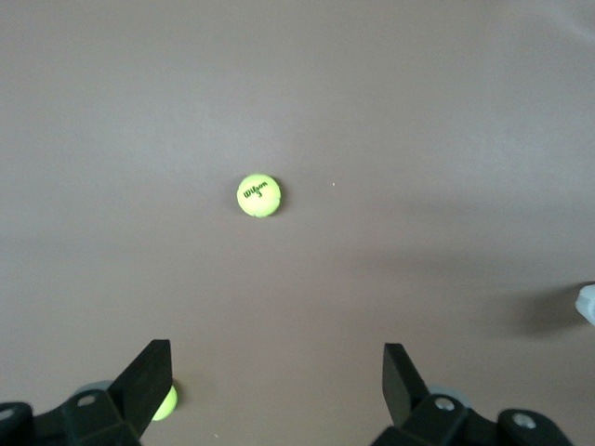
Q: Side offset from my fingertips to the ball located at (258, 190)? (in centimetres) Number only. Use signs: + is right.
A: -5.5
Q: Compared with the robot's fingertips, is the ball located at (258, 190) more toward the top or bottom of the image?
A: top
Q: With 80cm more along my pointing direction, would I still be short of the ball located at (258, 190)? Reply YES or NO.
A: NO
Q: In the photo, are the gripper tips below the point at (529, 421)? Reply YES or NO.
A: NO
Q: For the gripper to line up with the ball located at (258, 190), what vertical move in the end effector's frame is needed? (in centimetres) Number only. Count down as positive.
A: -8.3
